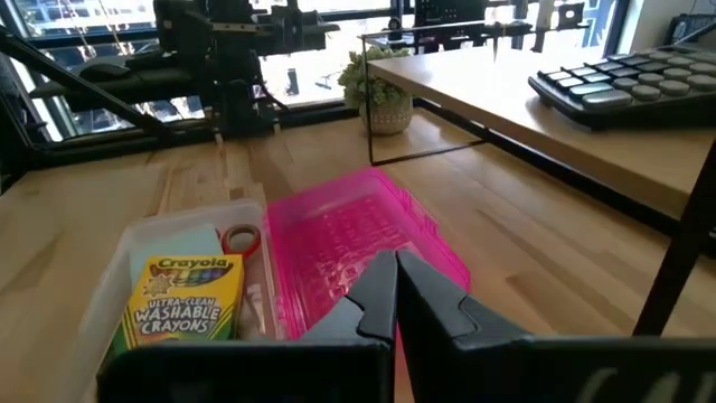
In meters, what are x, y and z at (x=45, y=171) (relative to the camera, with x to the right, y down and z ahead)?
(-0.548, -0.055, 0.619)

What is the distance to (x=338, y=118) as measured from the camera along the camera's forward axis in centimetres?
77.9

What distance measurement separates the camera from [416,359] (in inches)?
3.17

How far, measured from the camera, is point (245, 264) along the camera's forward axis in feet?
1.145

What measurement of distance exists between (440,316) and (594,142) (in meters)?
0.183

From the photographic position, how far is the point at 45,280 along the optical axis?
356mm

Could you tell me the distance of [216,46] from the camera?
49.5cm

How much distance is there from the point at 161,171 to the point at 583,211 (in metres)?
0.606

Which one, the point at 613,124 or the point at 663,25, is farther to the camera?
the point at 663,25

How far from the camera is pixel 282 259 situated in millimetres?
355

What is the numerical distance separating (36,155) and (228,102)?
0.341 m

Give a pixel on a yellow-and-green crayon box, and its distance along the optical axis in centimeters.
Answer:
(184,297), 26.2 centimeters

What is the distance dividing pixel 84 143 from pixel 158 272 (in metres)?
0.567

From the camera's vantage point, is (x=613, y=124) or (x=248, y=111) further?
(x=248, y=111)

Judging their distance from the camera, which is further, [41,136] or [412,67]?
[41,136]

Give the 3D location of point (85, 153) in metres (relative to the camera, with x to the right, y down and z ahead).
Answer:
(-0.503, -0.090, 0.651)

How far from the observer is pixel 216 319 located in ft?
0.826

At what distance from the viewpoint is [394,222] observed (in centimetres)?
39.9

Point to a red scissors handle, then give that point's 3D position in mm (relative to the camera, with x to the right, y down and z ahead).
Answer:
(242, 240), at (-128, 38, 381)
